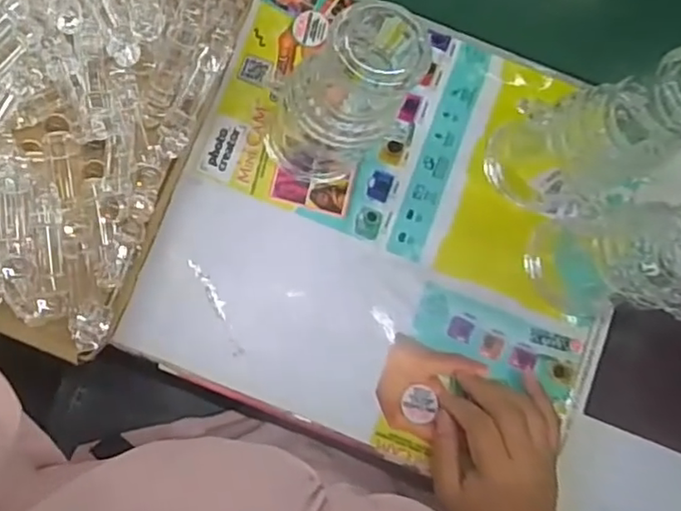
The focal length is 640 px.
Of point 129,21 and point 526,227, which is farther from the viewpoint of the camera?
point 526,227

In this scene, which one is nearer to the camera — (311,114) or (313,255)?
(311,114)

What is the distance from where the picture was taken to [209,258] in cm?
48.1

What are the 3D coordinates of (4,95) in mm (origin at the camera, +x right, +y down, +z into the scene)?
(-241, -116, 423)

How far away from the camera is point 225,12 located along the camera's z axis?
46.3cm

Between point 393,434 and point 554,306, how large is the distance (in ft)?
0.528

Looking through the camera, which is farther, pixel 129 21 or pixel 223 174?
pixel 223 174

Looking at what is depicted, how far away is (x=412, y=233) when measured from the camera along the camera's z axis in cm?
52.0

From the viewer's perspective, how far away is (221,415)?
566 mm

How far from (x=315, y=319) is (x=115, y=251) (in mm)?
162

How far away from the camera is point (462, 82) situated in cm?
54.0

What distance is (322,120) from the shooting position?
39.6 cm

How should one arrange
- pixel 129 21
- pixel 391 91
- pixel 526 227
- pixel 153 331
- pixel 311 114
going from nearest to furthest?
pixel 391 91
pixel 311 114
pixel 129 21
pixel 153 331
pixel 526 227

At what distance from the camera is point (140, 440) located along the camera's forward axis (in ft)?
1.747

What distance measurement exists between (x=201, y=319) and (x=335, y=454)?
175mm

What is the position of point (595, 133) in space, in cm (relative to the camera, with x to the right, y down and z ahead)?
(15.0, -7.5, 43.0)

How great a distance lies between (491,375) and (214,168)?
0.869ft

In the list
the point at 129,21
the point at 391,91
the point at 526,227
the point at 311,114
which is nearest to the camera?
the point at 391,91

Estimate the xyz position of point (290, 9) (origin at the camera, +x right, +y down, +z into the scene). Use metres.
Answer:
(-0.042, -0.197, 0.513)

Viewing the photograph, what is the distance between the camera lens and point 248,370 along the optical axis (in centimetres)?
48.3

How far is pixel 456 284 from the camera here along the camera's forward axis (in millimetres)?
524

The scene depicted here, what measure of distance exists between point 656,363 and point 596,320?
0.059 meters

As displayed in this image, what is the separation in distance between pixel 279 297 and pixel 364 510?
0.582ft
